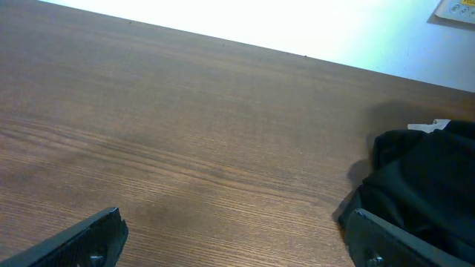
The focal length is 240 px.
my fingertips and the black garment located at (430, 174): how far apart?
(A) 0.262 m
(B) 0.140 m
Answer: A
